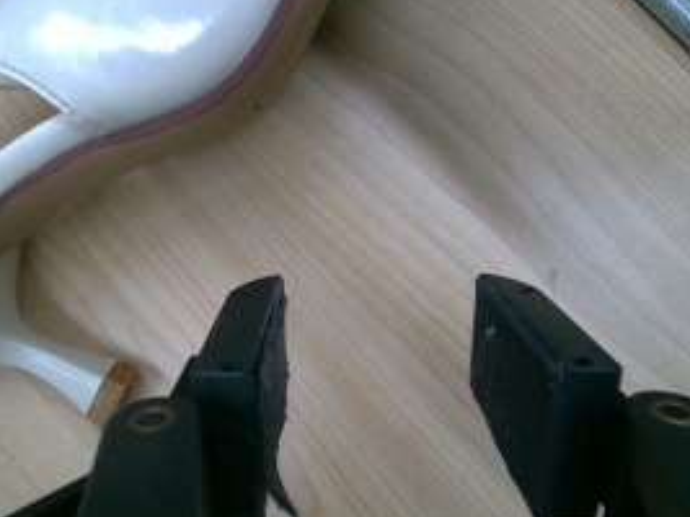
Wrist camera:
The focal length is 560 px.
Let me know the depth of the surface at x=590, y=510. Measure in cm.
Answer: 7.6
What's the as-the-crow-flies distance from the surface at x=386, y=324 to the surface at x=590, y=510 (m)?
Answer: 0.100
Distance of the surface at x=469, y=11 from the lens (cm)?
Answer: 18.5
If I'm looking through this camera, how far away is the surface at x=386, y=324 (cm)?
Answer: 17.2
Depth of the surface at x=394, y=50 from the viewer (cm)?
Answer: 18.3
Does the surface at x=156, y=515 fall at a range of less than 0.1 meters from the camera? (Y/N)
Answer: Y
